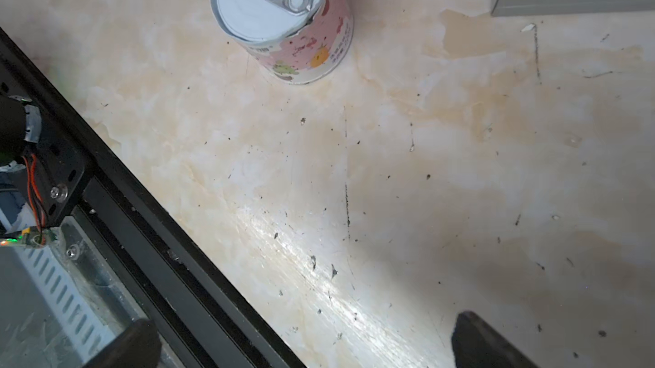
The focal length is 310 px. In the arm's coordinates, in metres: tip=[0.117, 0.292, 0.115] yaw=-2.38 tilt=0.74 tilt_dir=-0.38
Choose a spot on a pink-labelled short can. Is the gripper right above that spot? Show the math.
Pink-labelled short can: at (279, 3)
Spot straight below the gripper: (360, 274)
Gap right in the image ≈ -0.026 m
Gap up in the image ≈ 0.138 m
Image right, in the arm's axes = (cos(yaw), sin(yaw)) = (cos(-2.38), sin(-2.38)) = (-0.724, -0.690)
Image up, in the arm's axes = (-sin(yaw), cos(yaw)) = (0.690, -0.724)
Move = gap right * image right + gap up * image up = -0.026 * (-0.724, -0.690) + 0.138 * (0.690, -0.724) = (0.114, -0.082) m
New position = tip + move = (0.117, 0.292) + (0.114, -0.082) = (0.231, 0.210) m
Distance to move = sqrt(0.114^2 + (-0.082)^2) = 0.140 m
Lined up (within 0.02 m)? 0.140 >= 0.02, so no
